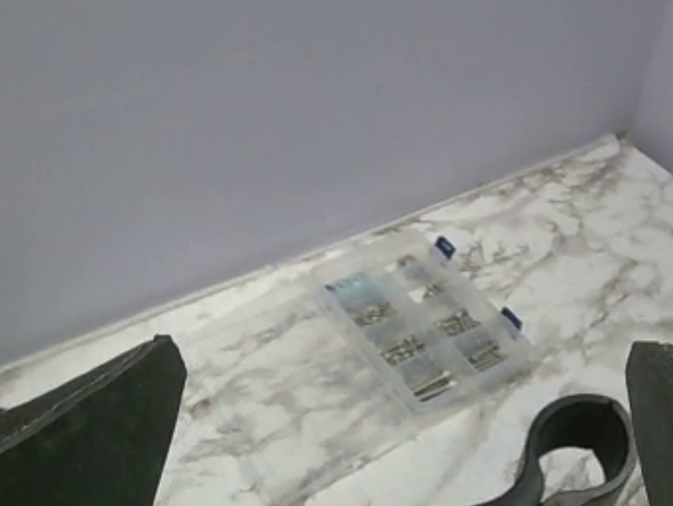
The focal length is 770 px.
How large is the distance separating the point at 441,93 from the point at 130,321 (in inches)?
15.44

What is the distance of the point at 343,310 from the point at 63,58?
34.3 cm

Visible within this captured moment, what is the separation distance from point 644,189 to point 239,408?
57.9 centimetres

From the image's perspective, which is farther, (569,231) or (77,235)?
(569,231)

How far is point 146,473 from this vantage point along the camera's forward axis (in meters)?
0.136

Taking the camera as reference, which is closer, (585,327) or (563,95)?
(585,327)

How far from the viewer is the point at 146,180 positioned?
0.699m

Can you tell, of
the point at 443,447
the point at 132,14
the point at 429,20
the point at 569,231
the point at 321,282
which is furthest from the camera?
the point at 569,231

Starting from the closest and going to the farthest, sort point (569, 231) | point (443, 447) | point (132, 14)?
point (132, 14) → point (443, 447) → point (569, 231)

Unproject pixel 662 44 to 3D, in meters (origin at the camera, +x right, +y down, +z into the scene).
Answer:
(0.423, -0.273, 0.960)

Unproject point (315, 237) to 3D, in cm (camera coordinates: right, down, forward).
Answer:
(-2.1, -1.7, 85.4)

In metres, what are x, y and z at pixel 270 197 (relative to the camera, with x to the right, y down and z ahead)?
(-0.064, -0.055, 0.787)

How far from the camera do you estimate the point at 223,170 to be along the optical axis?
0.736m

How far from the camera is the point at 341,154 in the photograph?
2.623 ft

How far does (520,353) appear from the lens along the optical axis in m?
0.747

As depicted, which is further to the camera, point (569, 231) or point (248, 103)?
point (569, 231)

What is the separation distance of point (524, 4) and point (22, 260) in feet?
1.786

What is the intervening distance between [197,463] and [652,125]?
74.9 centimetres

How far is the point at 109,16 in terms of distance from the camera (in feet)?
1.942

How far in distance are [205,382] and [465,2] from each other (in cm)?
44.3

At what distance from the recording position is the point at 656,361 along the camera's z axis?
0.126 metres

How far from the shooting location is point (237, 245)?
80.4 centimetres

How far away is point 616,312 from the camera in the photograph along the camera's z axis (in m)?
0.792
